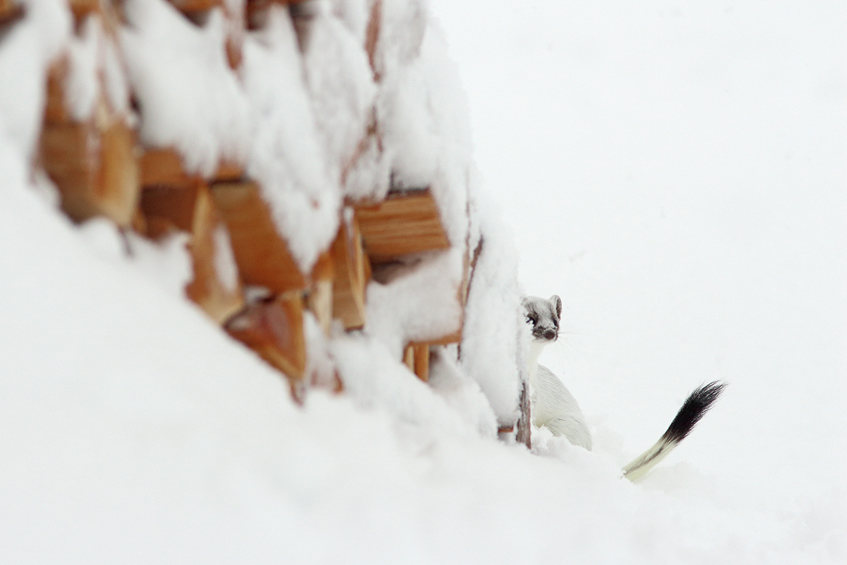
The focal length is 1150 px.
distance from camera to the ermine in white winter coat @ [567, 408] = 0.964 m
